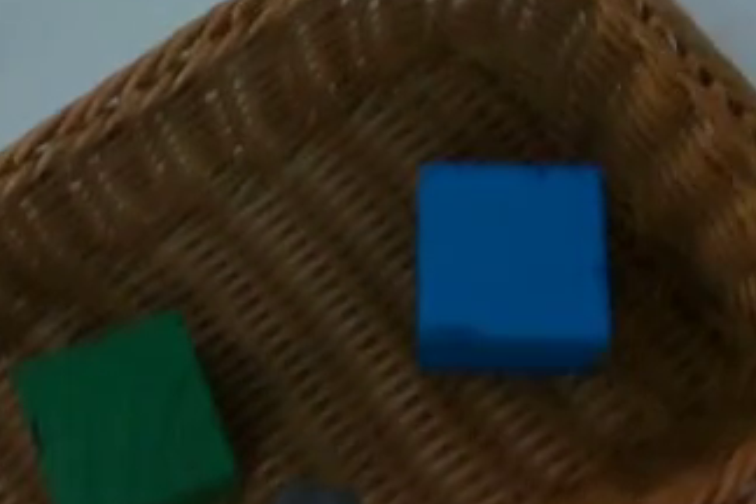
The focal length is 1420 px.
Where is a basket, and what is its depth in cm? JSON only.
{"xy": [227, 185], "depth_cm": 44.8}
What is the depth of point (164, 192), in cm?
43.7
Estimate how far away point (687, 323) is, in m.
0.423
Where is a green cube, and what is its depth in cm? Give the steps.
Position in the image: (120, 407)
Edge pixels: (41, 461), (210, 401)
Span in pixels = √((210 − 41)² + (461 − 401)²) = 179 px
Real span ≈ 4.7 cm
Depth = focal length × real span ÷ span in pixels = 1420 × 4.7 ÷ 179 = 37.3 cm
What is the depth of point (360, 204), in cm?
44.5
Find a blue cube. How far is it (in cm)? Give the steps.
Position in the image: (514, 257)
Edge pixels: (513, 164), (513, 369)
Span in pixels = 369 − 164 = 205 px
Real span ≈ 5.8 cm
Depth = focal length × real span ÷ span in pixels = 1420 × 5.8 ÷ 205 = 40.2 cm
